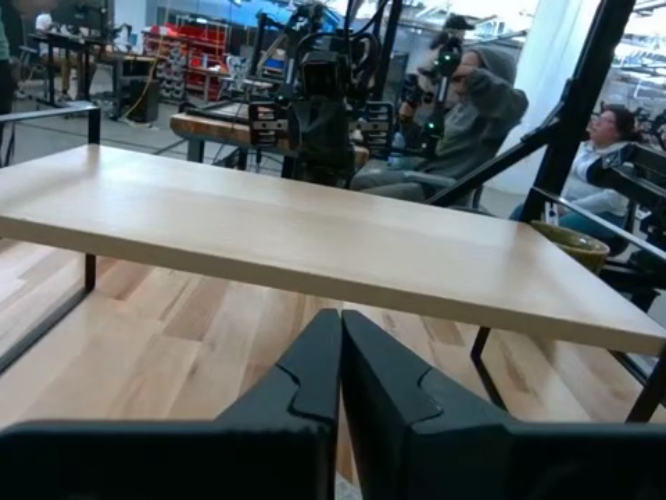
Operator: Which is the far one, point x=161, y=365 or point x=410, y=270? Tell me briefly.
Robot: Point x=161, y=365.
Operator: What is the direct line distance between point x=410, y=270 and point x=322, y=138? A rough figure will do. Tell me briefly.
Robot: Just about 441 mm.
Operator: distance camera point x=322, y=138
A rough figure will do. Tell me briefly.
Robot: It's roughly 663 mm from the lens.
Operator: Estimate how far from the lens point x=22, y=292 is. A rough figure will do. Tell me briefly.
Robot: Somewhere near 417 mm.
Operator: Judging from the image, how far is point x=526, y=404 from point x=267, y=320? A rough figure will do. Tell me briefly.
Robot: Around 258 mm, point to point.
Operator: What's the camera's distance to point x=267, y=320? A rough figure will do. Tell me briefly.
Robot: 464 mm, roughly.
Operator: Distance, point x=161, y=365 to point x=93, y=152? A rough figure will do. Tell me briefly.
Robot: It's about 191 mm.
